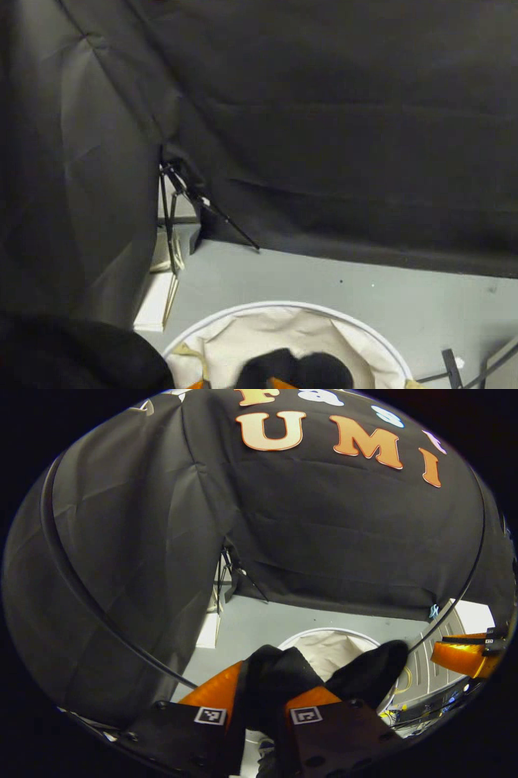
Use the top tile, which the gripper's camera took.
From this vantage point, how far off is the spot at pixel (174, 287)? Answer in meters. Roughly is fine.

1.08

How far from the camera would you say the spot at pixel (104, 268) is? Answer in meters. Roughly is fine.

0.97

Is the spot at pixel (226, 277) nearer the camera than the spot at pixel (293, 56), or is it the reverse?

spot at pixel (293, 56)

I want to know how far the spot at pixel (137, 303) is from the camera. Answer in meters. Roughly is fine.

1.06

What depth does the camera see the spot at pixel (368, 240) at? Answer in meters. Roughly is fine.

0.91

